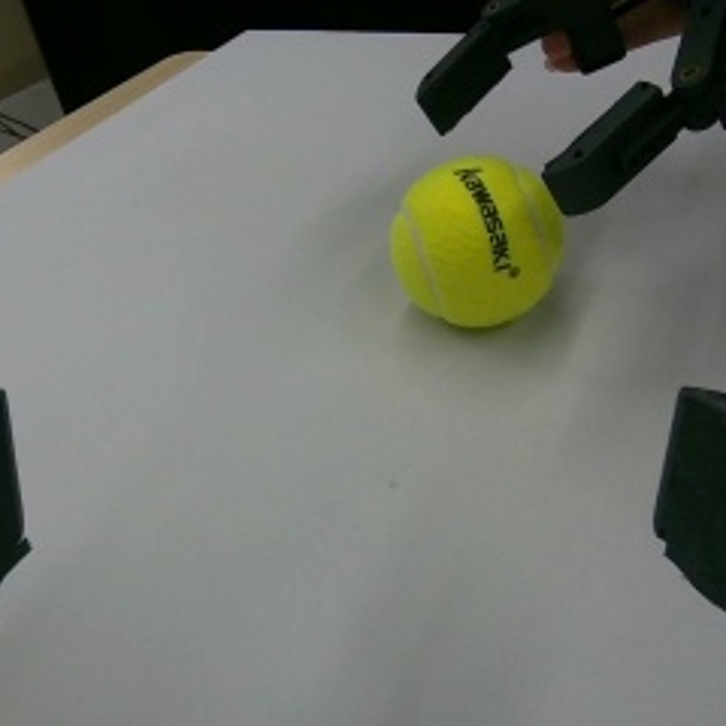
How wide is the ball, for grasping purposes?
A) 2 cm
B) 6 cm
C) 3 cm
B
